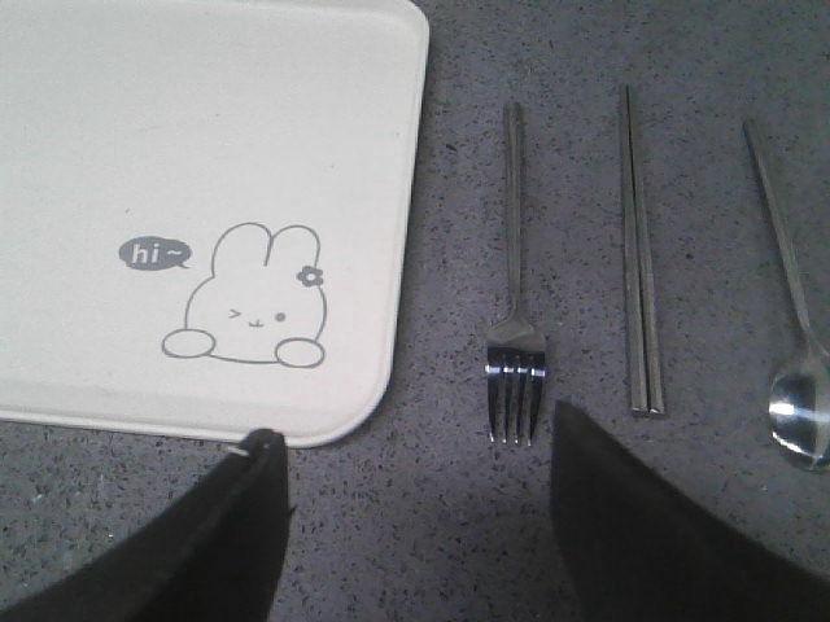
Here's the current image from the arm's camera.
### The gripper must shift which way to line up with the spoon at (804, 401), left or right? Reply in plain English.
For alignment with the spoon at (804, 401), the direction of travel is right.

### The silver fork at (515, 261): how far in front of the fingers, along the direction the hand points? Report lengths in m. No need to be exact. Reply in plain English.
The silver fork at (515, 261) lies ahead of the gripper tips, along the gripper axis, by 0.18 m.

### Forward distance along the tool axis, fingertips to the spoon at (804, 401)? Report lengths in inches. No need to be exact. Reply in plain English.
Ignoring sideways offset, the spoon at (804, 401) is ahead of the fingertips along the approach axis by 5 in.

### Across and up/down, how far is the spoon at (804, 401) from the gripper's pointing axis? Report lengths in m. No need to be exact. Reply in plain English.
In the end effector's frame, pointing the fingers straight at the spoon at (804, 401) calls for a shift of 0.15 m right and 0.06 m down.

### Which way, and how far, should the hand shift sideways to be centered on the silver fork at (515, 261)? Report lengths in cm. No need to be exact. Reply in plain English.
To be in line with the silver fork at (515, 261), the fingertips should slide 4 cm right.

